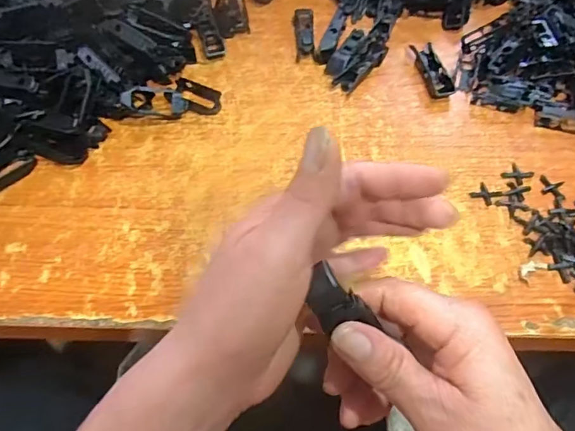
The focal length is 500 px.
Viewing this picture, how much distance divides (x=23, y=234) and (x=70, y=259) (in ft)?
0.136

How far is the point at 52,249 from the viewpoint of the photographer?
350 millimetres

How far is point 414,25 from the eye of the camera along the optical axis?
1.592 ft

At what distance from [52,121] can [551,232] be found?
0.389m

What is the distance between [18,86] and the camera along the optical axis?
1.265 ft

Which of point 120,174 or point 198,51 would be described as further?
point 198,51

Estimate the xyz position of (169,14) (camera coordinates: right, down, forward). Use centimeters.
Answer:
(-9.9, -16.9, 42.1)

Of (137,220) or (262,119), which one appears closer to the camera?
(137,220)

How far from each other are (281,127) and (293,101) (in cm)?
3.3

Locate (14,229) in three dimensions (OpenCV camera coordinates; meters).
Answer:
(-0.193, 0.010, 0.359)

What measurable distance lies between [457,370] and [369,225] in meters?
0.091

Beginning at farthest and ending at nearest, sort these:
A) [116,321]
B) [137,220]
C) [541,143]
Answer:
[541,143] → [137,220] → [116,321]

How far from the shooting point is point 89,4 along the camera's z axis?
41.3 cm

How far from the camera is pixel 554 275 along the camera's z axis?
0.335 meters

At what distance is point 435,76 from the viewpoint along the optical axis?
1.413 ft

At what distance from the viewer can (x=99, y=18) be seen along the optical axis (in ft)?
1.338

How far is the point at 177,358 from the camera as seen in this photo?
0.684ft

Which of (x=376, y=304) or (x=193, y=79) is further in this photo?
(x=193, y=79)

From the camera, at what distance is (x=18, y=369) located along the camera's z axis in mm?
450

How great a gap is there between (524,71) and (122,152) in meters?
0.348

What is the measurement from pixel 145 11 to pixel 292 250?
304 mm

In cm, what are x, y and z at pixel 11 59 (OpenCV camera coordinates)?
(-21.7, -12.3, 39.7)

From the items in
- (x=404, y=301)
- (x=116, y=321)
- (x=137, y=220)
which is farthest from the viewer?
(x=137, y=220)
